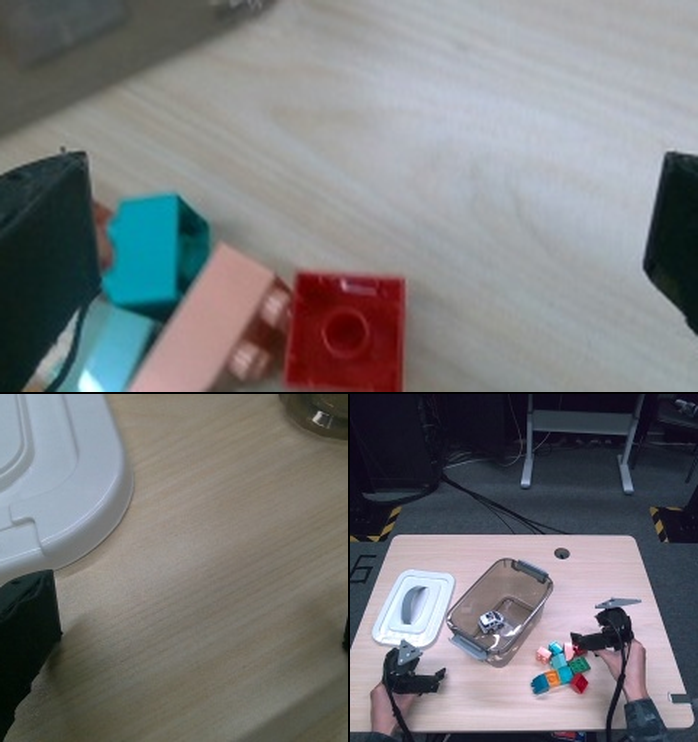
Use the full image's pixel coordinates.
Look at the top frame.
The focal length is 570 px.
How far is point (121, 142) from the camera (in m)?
0.220
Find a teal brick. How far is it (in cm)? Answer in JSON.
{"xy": [150, 249], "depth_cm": 16.5}
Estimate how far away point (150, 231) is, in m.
0.168
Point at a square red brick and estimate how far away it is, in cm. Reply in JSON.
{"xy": [344, 330], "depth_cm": 15.9}
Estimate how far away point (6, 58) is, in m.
0.244
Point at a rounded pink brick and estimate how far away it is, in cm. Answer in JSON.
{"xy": [202, 330], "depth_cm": 15.3}
